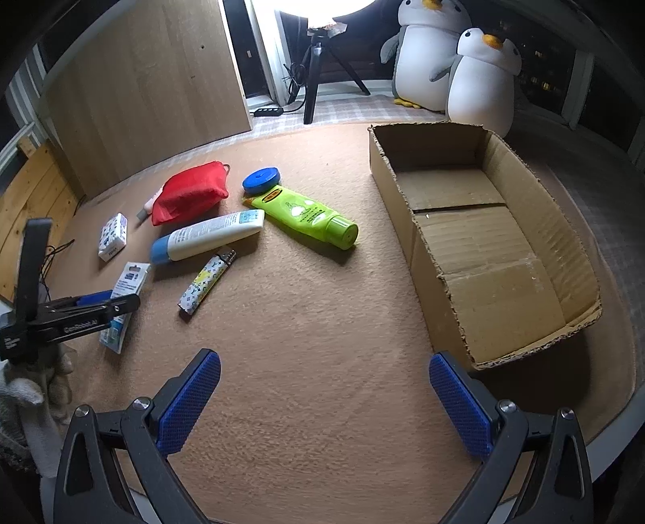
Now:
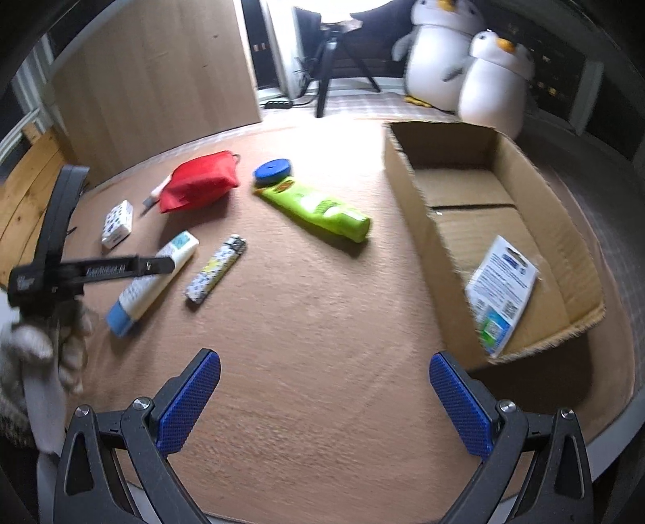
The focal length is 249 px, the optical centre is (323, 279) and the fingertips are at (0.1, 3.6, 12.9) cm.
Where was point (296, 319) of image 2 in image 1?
[285, 327]
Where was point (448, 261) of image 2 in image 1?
[433, 266]
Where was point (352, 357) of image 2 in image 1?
[340, 364]
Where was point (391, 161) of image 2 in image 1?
[377, 165]
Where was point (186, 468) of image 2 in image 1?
[184, 475]
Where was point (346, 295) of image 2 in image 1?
[334, 302]
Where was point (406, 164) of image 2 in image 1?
[389, 168]
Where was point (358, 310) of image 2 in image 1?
[345, 317]
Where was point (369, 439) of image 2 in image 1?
[359, 445]
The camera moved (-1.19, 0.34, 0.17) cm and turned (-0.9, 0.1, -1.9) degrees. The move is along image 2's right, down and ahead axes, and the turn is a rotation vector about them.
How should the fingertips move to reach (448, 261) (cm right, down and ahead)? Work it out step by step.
Match in image 1: (433, 266)
Lens distortion: too large to triangulate
Depth ≈ 15.1 cm
Right of the camera ≈ 8.3 cm
Down from the camera ≈ -1.2 cm
From the fingertips = (right, down, depth) - fingertips = (8.3, -1.2, 15.1) - (0.1, 3.6, 12.9) = (8.2, -4.8, 2.2) cm
Between the fingers? no
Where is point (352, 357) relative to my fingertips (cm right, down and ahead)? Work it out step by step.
Match in image 1: (340, 364)
Lens distortion: small
Without the rotation = (340, 364) rotated by (0.9, -0.1, 1.9) degrees = (337, 360)
Shift in x = 337 - 352 = -15 px
Pixels from centre = 337 - 323 = 14 px
Depth = (focal length * move right - pixels from centre * move ahead) / shift = (249 * (-1.19) - 14 * 0.17) / (-15) = (-296.31 - 2.38) / (-15) = -298.69 / (-15) = 19.9 cm
Right of the camera ≈ 2.4 cm
Down from the camera ≈ 6.4 cm
From the fingertips = (right, down, depth) - fingertips = (2.4, 6.4, 19.9) - (0.1, 3.6, 12.9) = (2.3, 2.8, 7.0) cm
Between the fingers? no
